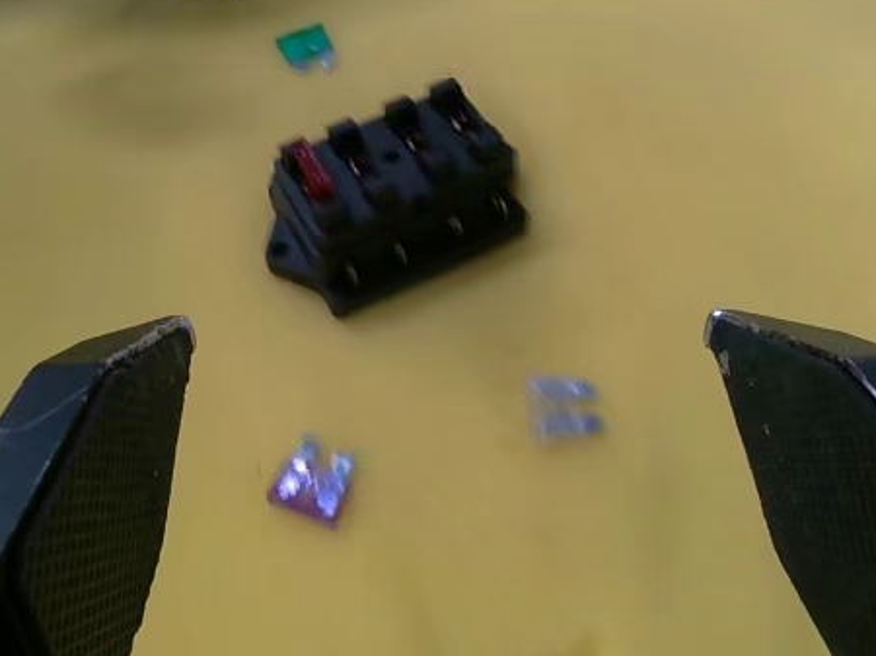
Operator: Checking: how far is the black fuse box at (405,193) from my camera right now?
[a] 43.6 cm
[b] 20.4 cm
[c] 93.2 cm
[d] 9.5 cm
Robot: [b] 20.4 cm
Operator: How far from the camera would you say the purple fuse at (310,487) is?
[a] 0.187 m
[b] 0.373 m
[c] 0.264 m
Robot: [a] 0.187 m
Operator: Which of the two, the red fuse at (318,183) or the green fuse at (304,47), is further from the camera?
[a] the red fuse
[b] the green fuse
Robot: [b] the green fuse
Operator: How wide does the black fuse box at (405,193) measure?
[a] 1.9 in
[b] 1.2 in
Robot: [a] 1.9 in
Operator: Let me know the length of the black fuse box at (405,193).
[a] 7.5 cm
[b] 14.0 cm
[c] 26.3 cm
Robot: [a] 7.5 cm
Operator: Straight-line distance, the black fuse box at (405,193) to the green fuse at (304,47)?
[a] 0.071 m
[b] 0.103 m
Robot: [b] 0.103 m
